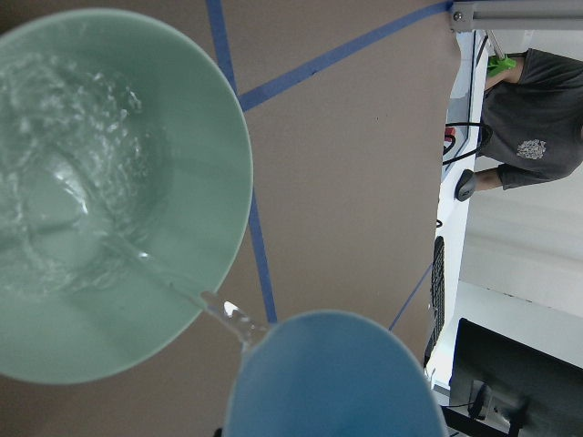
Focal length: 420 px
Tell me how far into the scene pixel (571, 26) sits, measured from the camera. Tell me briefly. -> Close to 430 mm.
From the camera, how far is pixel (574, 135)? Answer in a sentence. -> I'd estimate 1554 mm.
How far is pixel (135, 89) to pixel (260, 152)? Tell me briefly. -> Roughly 103 mm in a straight line.
